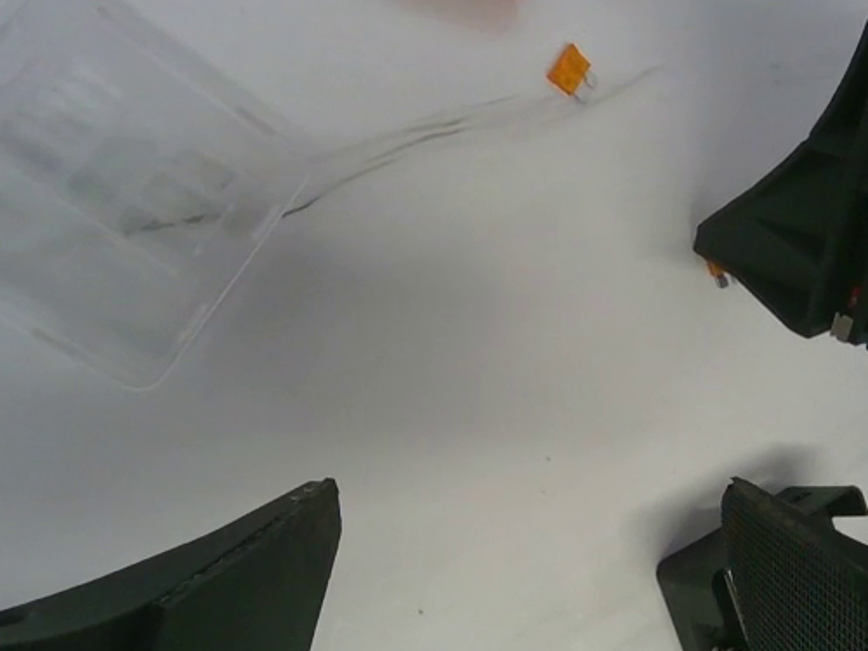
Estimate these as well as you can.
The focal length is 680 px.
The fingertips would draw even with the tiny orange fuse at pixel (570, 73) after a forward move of 20cm.
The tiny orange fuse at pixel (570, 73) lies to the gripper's right.
